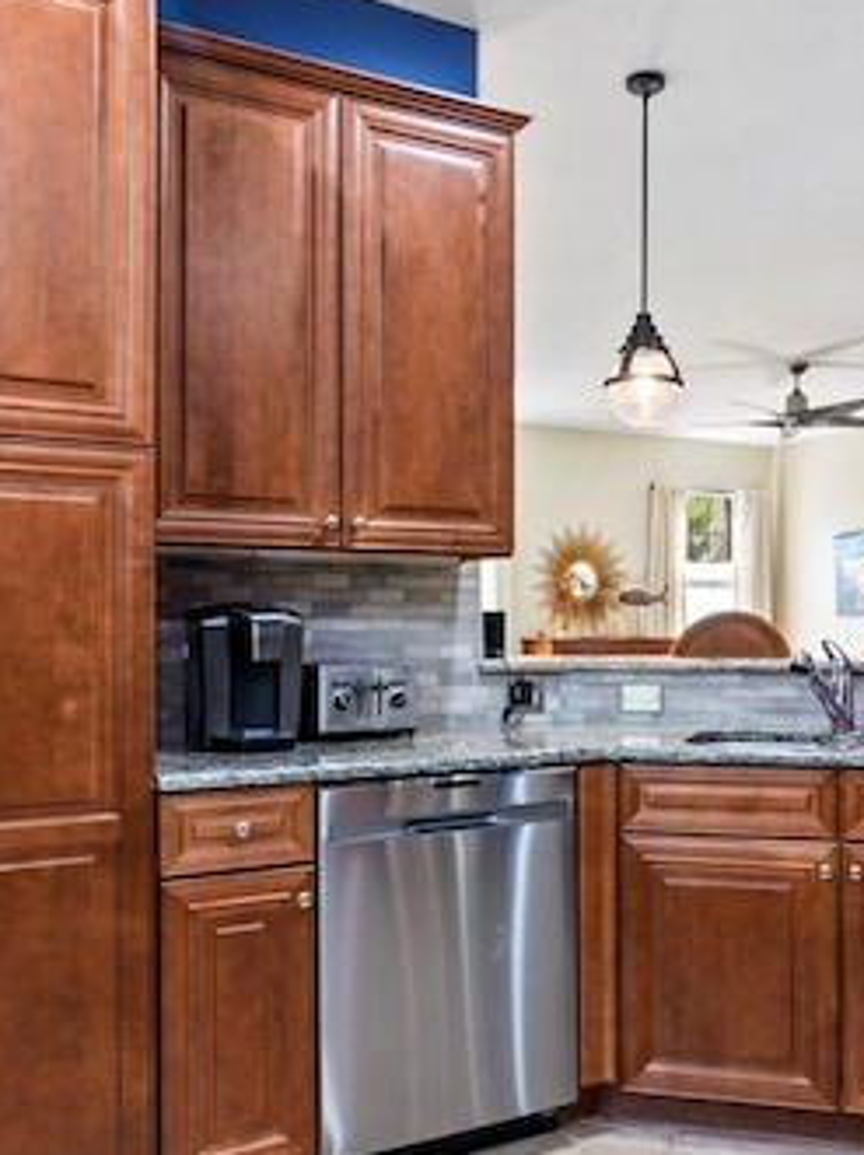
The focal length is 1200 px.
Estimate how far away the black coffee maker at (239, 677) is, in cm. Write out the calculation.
Edges: (245, 603), (245, 751)
Physical size ≈ 32.0 cm
Apparent size = 751 − 603 = 148 px
Distance = focal length × physical size ÷ apparent size = 1200 × 32.0 ÷ 148 = 259.5 cm
